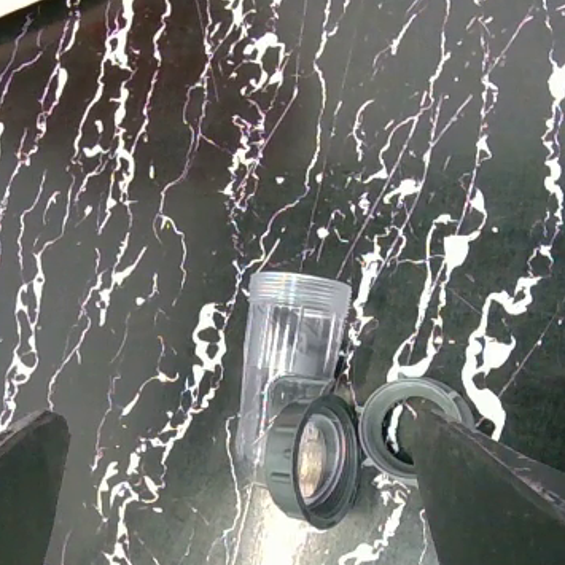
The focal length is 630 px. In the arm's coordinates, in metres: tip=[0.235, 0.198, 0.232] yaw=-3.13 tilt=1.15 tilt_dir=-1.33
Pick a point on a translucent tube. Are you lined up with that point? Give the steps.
Translucent tube: pixel (295, 309)
Spot straight below the gripper: (421, 459)
Offset right in the image ≈ -0.050 m
Offset up in the image ≈ 0.078 m
Image right, in the arm's axes = (cos(yaw), sin(yaw)) = (cos(-3.13), sin(-3.13)) = (-1.000, -0.012)
Image up, in the arm's axes = (-sin(yaw), cos(yaw)) = (0.012, -1.000)
Move = offset right * image right + offset up * image up = -0.050 * (-1.000, -0.012) + 0.078 * (0.012, -1.000) = (0.051, -0.077) m
Goal = tip + move = (0.235, 0.198) + (0.051, -0.077) = (0.286, 0.121) m
Distance to move = sqrt(0.051^2 + (-0.077)^2) = 0.092 m
Lined up (within 0.02 m)? 0.092 >= 0.02, so no
